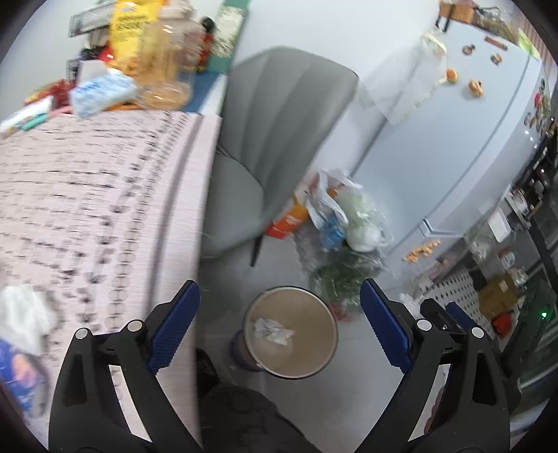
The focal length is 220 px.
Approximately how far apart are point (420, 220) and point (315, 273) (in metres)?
0.54

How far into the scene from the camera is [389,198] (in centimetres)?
85.3

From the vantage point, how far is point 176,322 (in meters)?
0.08

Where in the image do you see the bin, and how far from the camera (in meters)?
(291,331), 0.672 meters

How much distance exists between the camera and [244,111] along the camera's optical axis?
66.0cm

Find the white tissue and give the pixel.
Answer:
[274,329]

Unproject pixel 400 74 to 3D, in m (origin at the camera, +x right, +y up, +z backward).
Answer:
(0.515, 0.634, -0.635)

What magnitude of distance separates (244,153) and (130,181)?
580 millimetres

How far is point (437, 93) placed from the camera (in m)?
0.54

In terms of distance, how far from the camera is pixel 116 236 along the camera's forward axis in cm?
15.7

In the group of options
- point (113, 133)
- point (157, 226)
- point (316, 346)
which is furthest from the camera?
point (316, 346)

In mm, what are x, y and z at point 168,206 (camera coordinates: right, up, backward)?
(-112, 18, -199)

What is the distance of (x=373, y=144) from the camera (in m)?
0.96

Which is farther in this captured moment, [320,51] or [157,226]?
[320,51]

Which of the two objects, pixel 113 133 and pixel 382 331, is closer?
pixel 382 331

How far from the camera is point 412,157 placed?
0.72 metres

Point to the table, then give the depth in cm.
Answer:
(105, 195), 17.6 cm

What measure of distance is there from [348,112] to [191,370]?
1.01 metres

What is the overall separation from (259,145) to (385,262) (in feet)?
2.30

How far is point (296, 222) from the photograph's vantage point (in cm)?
105.6
